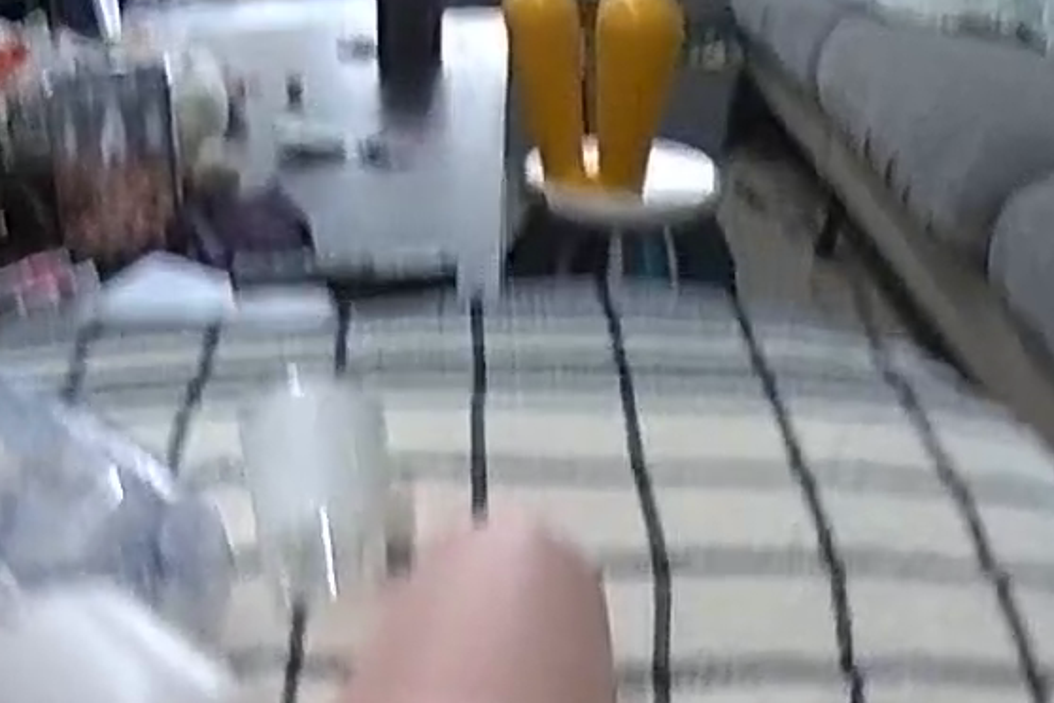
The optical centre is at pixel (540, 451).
Suppose the camera sits at the origin with axes x forward, y left, z up. Where, in m, is the frosted cup? Answer: (0.364, 0.075, 0.001)
